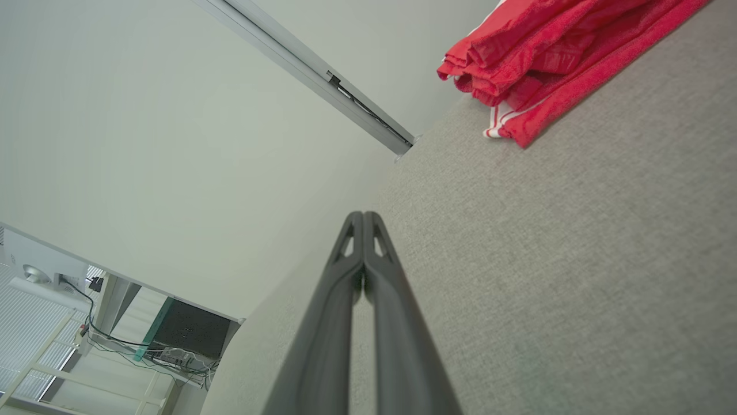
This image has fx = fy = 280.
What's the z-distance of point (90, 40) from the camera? 56 centimeters
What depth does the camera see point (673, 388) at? 10 centimeters
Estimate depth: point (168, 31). 56 centimeters
